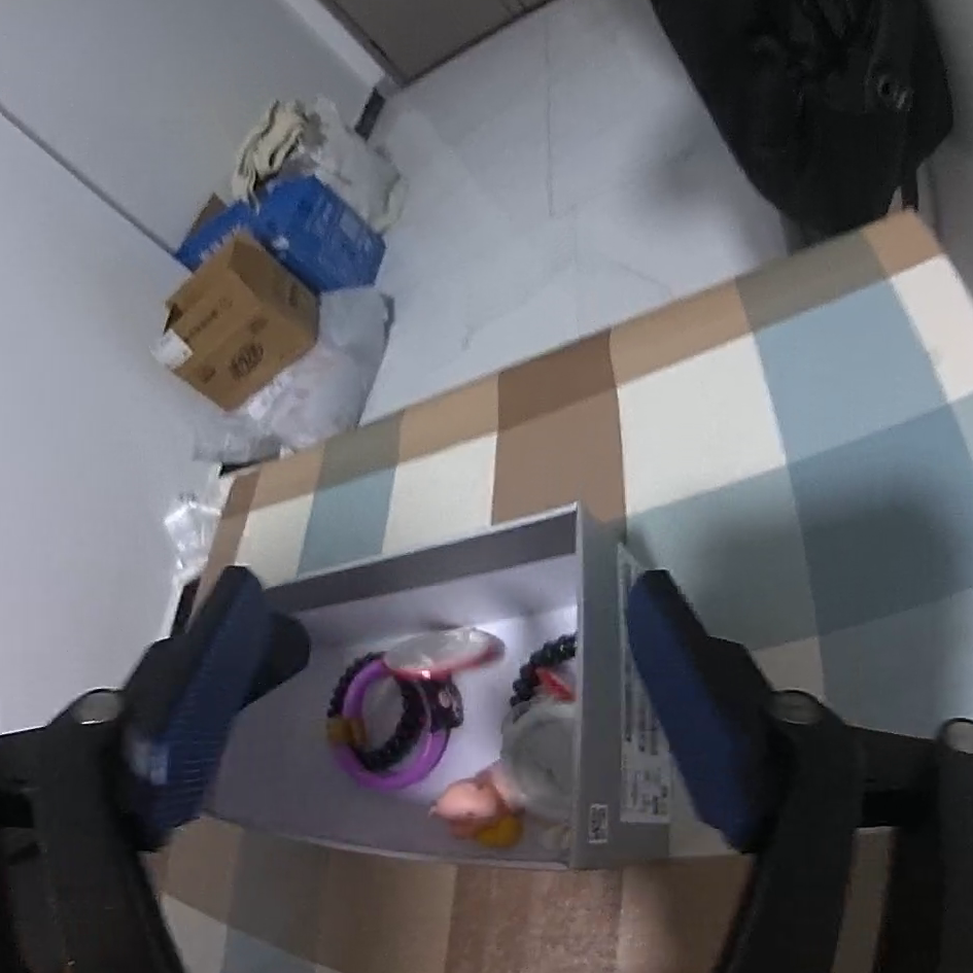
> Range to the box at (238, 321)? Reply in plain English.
Approximately 113.0 cm.
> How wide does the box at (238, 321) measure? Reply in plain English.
I'd put it at 29.6 cm.
